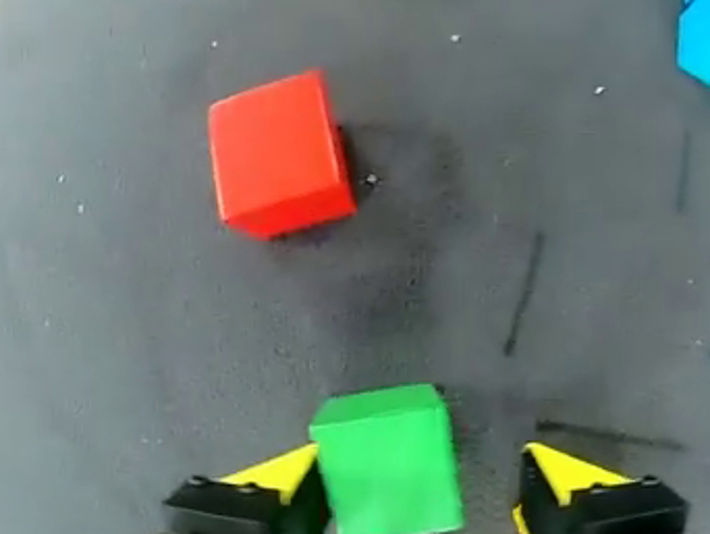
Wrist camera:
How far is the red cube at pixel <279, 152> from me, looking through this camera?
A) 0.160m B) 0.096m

B)

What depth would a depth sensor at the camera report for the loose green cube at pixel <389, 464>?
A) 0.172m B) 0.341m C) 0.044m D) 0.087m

D)

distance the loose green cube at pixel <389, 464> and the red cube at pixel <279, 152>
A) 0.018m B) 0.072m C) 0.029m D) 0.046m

B)

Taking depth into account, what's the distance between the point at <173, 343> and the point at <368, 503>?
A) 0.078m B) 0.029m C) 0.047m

A)

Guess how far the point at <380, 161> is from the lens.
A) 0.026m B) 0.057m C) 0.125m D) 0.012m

C)

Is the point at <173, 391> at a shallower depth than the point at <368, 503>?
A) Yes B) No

B)

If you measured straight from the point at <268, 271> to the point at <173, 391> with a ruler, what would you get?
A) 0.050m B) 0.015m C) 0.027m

A)

